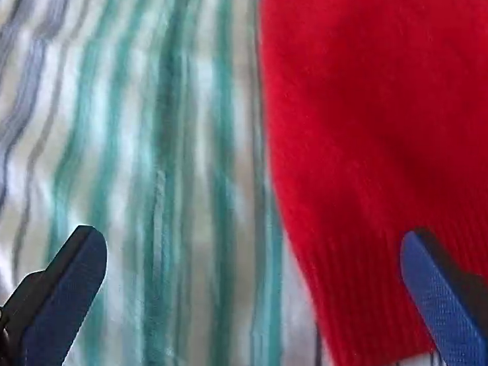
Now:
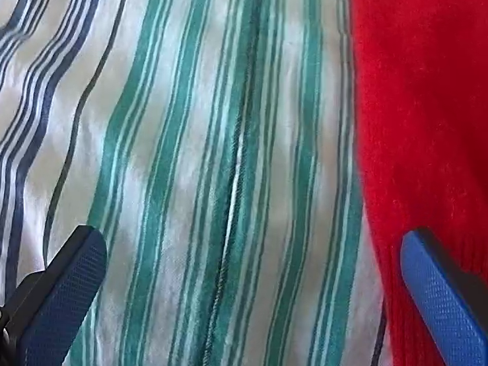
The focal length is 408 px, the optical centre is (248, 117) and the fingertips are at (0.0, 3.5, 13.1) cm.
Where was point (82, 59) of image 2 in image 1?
[32, 126]
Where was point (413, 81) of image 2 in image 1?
[315, 88]
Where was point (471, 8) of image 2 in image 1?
[380, 1]
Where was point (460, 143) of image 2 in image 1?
[368, 137]
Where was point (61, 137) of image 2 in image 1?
[19, 197]
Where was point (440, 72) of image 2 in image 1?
[345, 72]
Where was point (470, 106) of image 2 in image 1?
[377, 98]
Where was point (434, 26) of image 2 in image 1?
[337, 28]
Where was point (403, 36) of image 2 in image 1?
[305, 46]
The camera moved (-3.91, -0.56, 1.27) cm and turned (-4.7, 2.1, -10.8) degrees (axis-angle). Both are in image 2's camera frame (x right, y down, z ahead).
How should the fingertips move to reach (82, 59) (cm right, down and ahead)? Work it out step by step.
Match in image 1: (32, 126)
Lens distortion: too large to triangulate
Depth by eye ≈ 15.7 cm
Right of the camera ≈ -6.8 cm
Down from the camera ≈ -2.4 cm
Offset = (right, down, depth) - fingertips = (-6.8, -2.4, 15.7) - (0.0, 3.5, 13.1) = (-6.8, -5.9, 2.6) cm
Between the fingers? no
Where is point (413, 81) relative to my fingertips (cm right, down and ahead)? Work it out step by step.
Match in image 1: (315, 88)
Lens distortion: too large to triangulate
Depth by eye ≈ 15.2 cm
Right of the camera ≈ 6.6 cm
Down from the camera ≈ -1.4 cm
Offset = (right, down, depth) - fingertips = (6.6, -1.4, 15.2) - (0.0, 3.5, 13.1) = (6.6, -4.9, 2.1) cm
Between the fingers? no
